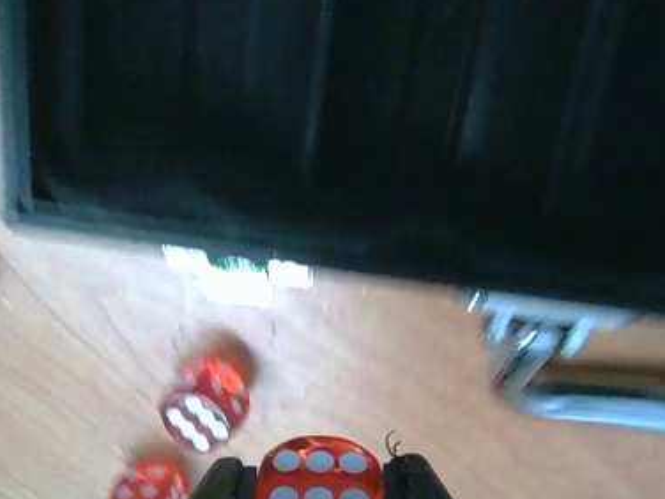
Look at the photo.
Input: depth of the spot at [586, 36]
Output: About 13.0 centimetres.
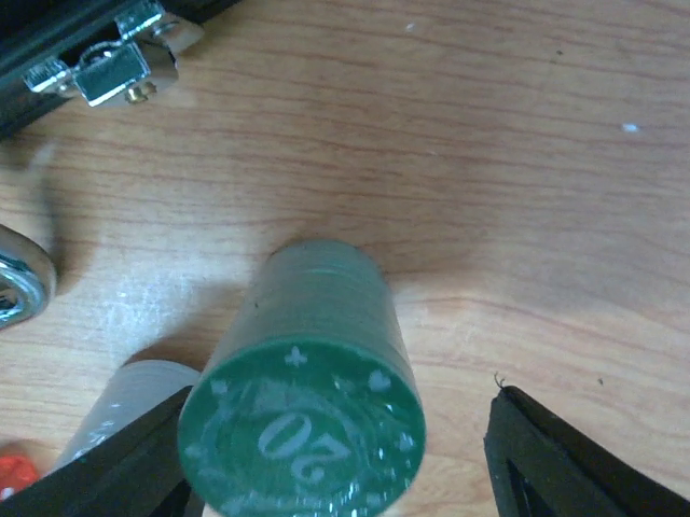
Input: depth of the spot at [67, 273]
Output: About 11.7 centimetres.
